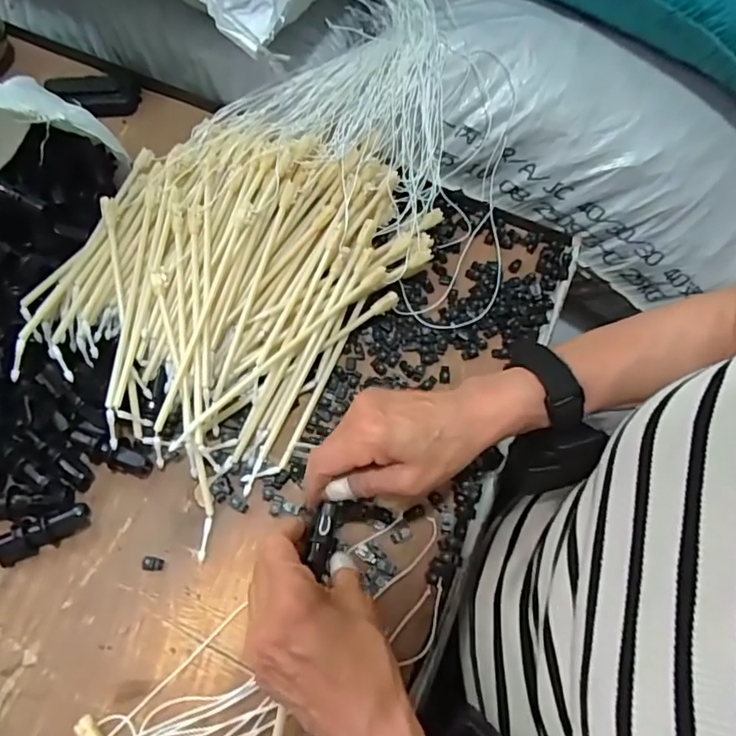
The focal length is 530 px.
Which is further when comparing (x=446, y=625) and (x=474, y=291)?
(x=474, y=291)

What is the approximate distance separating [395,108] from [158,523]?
0.426 m

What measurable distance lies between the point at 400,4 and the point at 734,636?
0.583 m

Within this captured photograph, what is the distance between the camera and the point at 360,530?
0.416 meters

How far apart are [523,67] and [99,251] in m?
0.440

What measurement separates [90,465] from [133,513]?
0.173ft

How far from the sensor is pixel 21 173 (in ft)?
1.384

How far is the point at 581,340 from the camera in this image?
0.380m

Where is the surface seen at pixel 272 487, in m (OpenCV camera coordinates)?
(-0.076, 0.090, 0.424)

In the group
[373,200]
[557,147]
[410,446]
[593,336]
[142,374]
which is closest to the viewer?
[410,446]

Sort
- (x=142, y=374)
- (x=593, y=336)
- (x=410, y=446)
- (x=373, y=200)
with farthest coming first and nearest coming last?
(x=373, y=200)
(x=142, y=374)
(x=593, y=336)
(x=410, y=446)

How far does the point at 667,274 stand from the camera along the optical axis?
0.628 meters

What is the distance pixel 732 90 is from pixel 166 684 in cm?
72.2

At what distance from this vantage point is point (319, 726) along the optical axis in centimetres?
29.8

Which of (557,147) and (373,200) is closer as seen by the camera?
(373,200)

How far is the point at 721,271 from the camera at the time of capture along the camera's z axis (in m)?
0.633

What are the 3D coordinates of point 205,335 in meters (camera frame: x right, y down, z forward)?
(-0.132, -0.028, 0.419)

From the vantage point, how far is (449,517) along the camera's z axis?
16.73 inches

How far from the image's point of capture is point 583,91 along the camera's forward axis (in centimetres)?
52.2

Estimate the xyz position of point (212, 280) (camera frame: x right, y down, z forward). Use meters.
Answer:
(-0.132, -0.076, 0.436)

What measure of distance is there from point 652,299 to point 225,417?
1.695ft

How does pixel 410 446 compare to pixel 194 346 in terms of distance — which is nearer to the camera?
pixel 410 446

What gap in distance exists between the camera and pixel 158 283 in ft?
1.369
